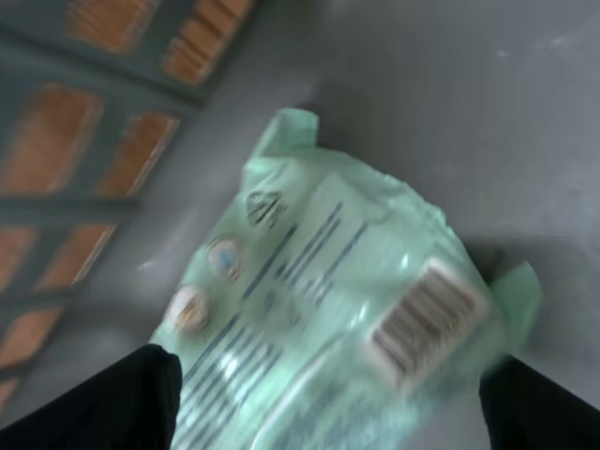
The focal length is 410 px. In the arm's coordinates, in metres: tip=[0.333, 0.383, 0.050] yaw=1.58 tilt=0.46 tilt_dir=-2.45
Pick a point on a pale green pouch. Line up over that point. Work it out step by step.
Pale green pouch: pixel (336, 313)
Where the gripper would land: (322, 368)
Gap right in the picture ≈ 0.003 m
Gap up in the picture ≈ 0.013 m
Picture right, in the arm's axes = (cos(yaw), sin(yaw)) = (cos(1.58), sin(1.58)) = (-0.009, 1.000)
Picture up, in the arm's axes = (-sin(yaw), cos(yaw)) = (-1.000, -0.009)
Move = gap right * picture right + gap up * picture up = 0.003 * (-0.009, 1.000) + 0.013 * (-1.000, -0.009) = (-0.013, 0.003) m
New position = tip + move = (0.333, 0.383) + (-0.013, 0.003) = (0.320, 0.386) m
Distance to move = sqrt((-0.013)^2 + 0.003^2) = 0.013 m
Already lined up (within 0.02 m)? 0.013 < 0.02, so yes
